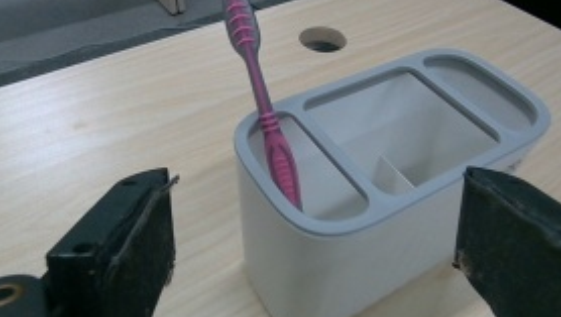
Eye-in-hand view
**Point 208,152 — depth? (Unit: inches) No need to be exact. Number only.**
13

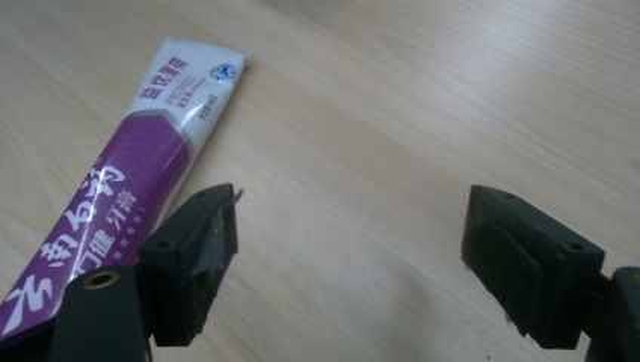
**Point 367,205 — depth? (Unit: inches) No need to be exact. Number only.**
6

